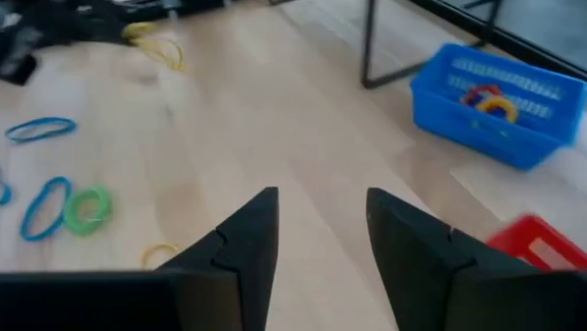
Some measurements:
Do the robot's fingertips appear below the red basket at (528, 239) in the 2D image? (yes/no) no
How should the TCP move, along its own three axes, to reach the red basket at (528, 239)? right: 16.3 cm, down: 9.5 cm, forward: 10.9 cm
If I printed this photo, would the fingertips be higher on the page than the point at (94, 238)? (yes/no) yes
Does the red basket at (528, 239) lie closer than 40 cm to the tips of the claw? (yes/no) yes
